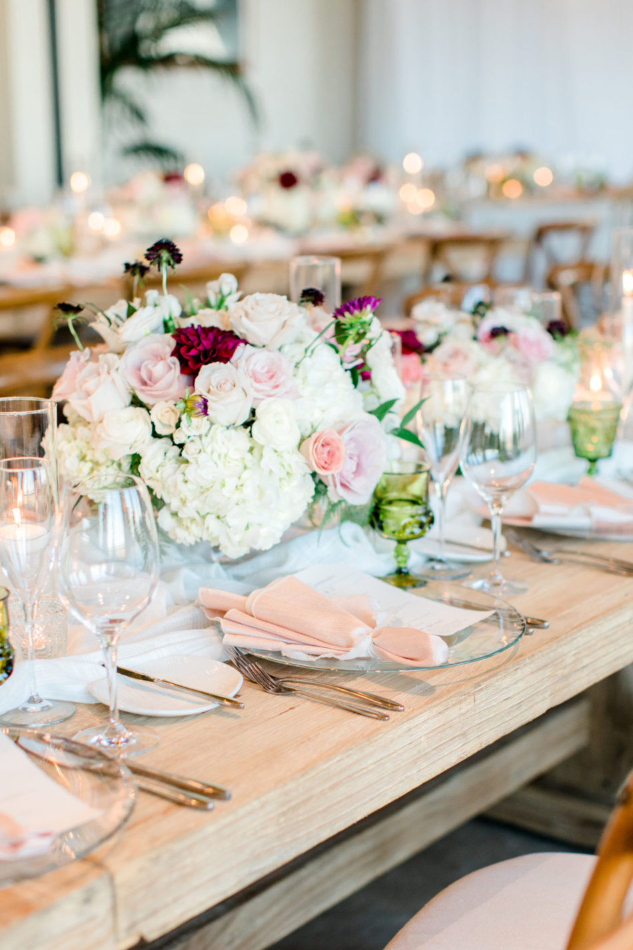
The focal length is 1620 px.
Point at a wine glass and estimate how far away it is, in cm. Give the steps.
Position in the image: (108, 579)
Edges: (104, 474), (118, 753)
Span in pixels = √((118 − 104)² + (753 − 474)²) = 279 px
Real span ≈ 22.4 cm
Distance from the camera = focal length × real span / span in pixels = 1620 × 22.4 / 279 = 130.1 cm
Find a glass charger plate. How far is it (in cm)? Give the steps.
Position in the image: (458, 643)
Edges: (253, 655), (523, 617)
Span in pixels = √((523 − 253)² + (655 − 617)²) = 273 px
Real span ≈ 25.6 cm
Distance from the camera = focal length × real span / span in pixels = 1620 × 25.6 / 273 = 151.9 cm
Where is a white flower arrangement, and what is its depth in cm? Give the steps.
Position in the image: (230, 406)
Edges: (53, 395), (409, 434)
Span in pixels = √((409 − 53)² + (434 − 395)²) = 358 px
Real span ≈ 35.4 cm
Distance from the camera = focal length × real span / span in pixels = 1620 × 35.4 / 358 = 160.2 cm
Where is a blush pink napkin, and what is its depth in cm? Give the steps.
Position in the image: (315, 624)
Edges: (201, 603), (446, 649)
Span in pixels = √((446 − 201)² + (649 − 603)²) = 249 px
Real span ≈ 22.9 cm
Distance from the camera = focal length × real span / span in pixels = 1620 × 22.9 / 249 = 149.0 cm
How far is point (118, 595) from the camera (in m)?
1.31
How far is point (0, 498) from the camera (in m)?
1.36
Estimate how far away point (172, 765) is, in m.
1.31
